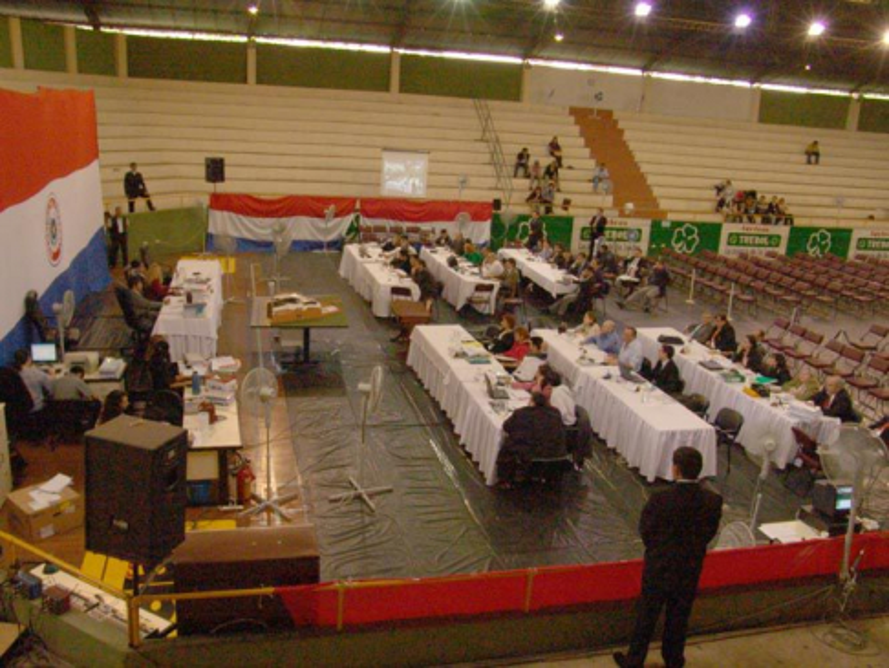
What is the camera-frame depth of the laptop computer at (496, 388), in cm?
907.8
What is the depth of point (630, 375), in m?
10.016
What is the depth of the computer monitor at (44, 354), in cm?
951.6
